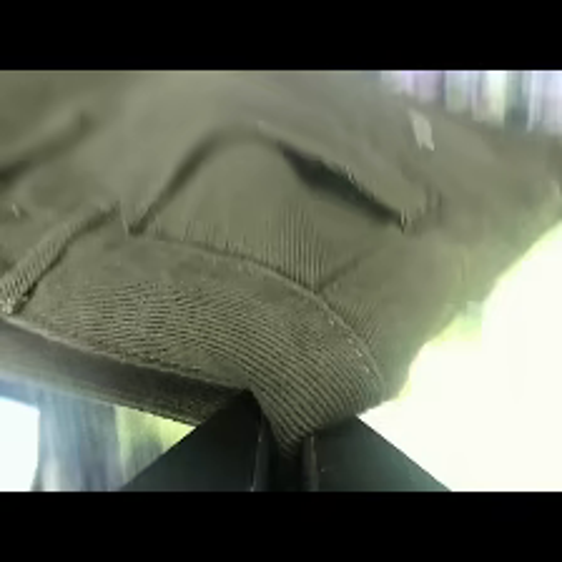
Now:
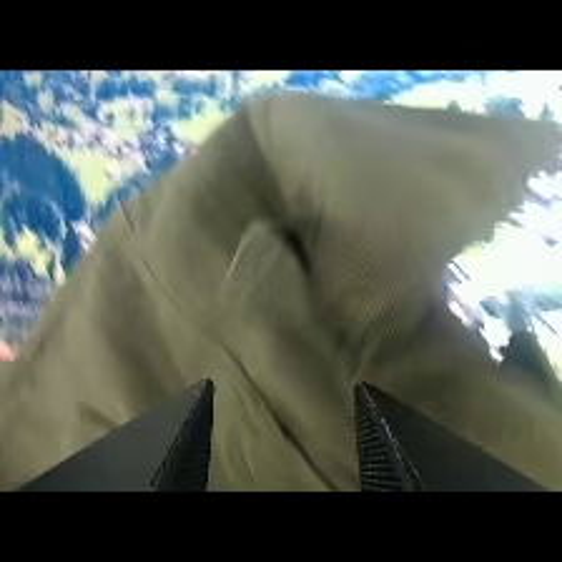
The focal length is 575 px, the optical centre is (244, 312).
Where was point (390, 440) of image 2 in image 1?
on the gripper
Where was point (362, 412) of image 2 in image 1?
on the gripper
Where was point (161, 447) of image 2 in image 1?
on the gripper
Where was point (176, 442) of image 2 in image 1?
on the gripper
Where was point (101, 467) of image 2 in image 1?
on the gripper
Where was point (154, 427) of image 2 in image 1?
on the gripper
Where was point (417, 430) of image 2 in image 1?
on the gripper
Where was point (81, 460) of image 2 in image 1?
on the gripper
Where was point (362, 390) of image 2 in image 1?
on the gripper
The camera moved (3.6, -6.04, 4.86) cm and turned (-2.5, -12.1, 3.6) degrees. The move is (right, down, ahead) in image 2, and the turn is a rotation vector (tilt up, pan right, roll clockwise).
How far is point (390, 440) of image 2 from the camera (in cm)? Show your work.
Same point in image 1: it moves with the camera, so can't triangulate
Depth ≈ 13.2 cm
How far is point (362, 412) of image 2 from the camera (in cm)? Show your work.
Same point in image 1: it moves with the camera, so can't triangulate
Depth ≈ 15.4 cm
